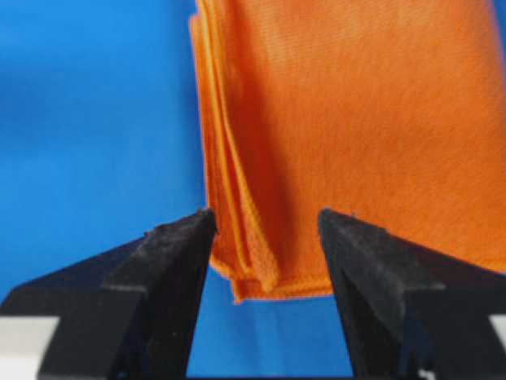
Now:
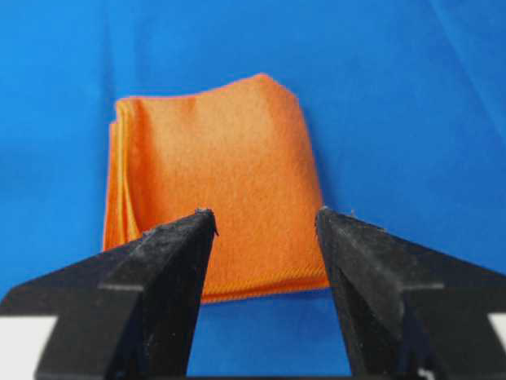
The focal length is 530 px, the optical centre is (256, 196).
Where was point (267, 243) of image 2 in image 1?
[438, 211]
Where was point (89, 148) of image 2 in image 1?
[166, 58]
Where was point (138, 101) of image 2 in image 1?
out of view
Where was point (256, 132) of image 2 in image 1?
[411, 25]
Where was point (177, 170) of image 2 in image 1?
[294, 94]
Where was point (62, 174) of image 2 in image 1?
[137, 102]
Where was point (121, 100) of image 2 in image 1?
out of view
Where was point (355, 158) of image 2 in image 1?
out of view
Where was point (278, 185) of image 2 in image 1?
[451, 118]
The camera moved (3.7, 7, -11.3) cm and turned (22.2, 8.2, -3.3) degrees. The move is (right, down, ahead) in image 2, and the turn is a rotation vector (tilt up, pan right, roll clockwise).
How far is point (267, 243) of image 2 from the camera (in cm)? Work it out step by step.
In image 1: (438, 211)
Lens distortion: small
Corrected for the turn = (438, 211) rotated by (-22.2, -8.2, 3.3) degrees = (361, 434)
Disparity in y = 434 − 243 = 191 px
Pixels from centre = 434 − 196 = 238 px
Depth = (focal length × move down − pixels from centre × move ahead) ÷ disparity = (530 × 7 − 238 × (-11.3)) ÷ 191 = (3710 − (-2689.4)) ÷ 191 = 6399.4 ÷ 191 = 33.5 cm
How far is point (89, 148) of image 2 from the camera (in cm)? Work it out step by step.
In image 1: (166, 58)
Lens distortion: small
Corrected for the turn = (166, 58) rotated by (-22.2, -8.2, 3.3) degrees = (90, 259)
Disparity in y = 259 − 148 = 111 px
Pixels from centre = 259 − 196 = 63 px
Depth = (focal length × move down − pixels from centre × move ahead) ÷ disparity = (530 × 7 − 63 × (-11.3)) ÷ 111 = (3710 − (-711.9)) ÷ 111 = 4421.9 ÷ 111 = 39.8 cm
